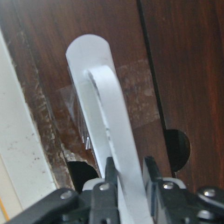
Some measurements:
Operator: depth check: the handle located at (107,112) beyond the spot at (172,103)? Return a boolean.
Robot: False
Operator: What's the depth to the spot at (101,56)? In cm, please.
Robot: About 14.0 cm from the camera.
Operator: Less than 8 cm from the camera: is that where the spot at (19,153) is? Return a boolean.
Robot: False
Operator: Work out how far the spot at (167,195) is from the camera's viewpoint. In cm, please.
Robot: Roughly 10.0 cm from the viewpoint.
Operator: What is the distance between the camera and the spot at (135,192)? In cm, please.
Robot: About 13.1 cm from the camera.
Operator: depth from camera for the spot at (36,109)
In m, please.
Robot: 0.143 m, roughly.
